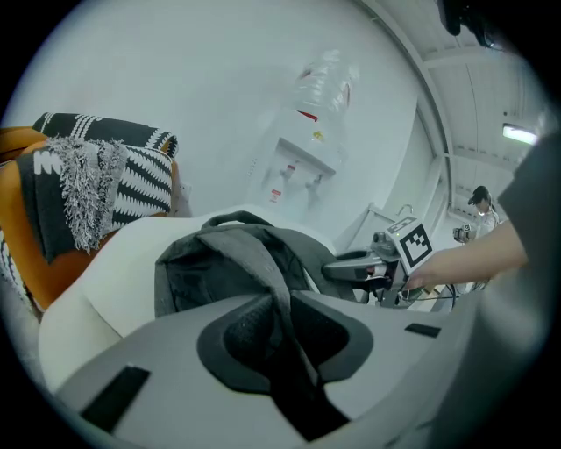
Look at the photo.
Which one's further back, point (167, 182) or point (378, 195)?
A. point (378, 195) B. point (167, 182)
A.
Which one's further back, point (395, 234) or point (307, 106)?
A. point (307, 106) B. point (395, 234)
A.
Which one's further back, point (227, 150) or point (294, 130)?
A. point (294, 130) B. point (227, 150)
B.
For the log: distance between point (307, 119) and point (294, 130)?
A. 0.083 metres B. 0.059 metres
B.
